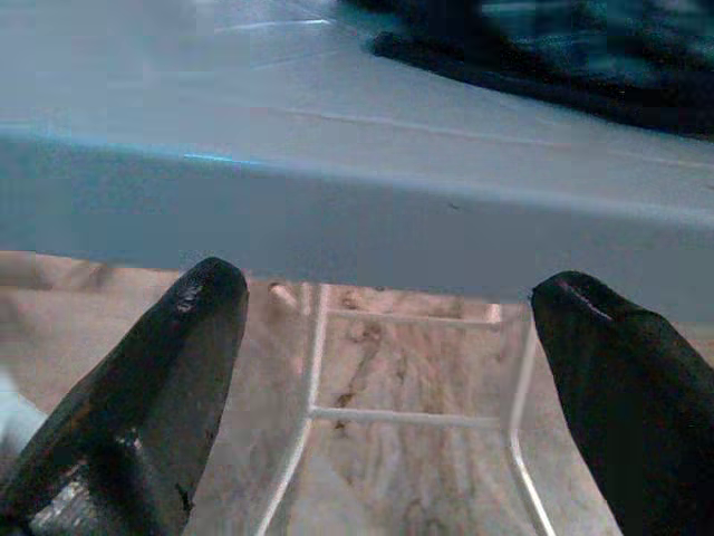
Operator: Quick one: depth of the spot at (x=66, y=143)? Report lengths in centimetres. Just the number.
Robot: 11.0
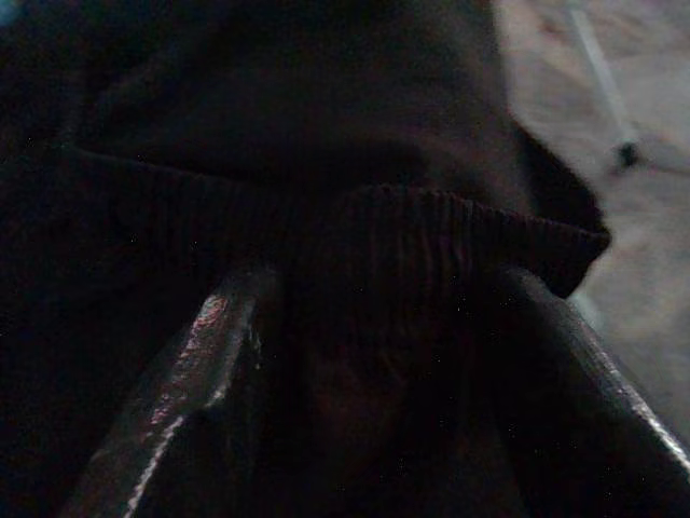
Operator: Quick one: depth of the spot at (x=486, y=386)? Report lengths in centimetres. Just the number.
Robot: 9.2
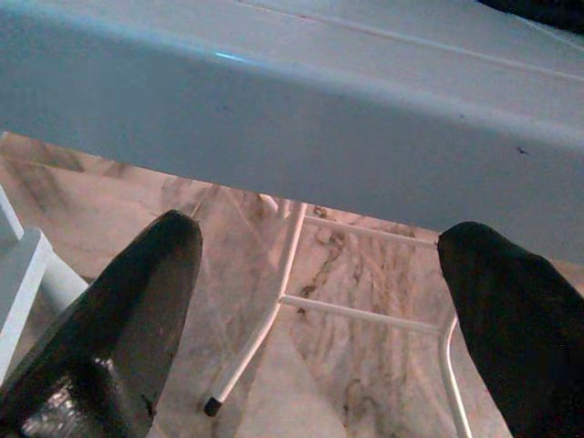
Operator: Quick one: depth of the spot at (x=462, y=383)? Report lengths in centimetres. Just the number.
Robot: 81.4
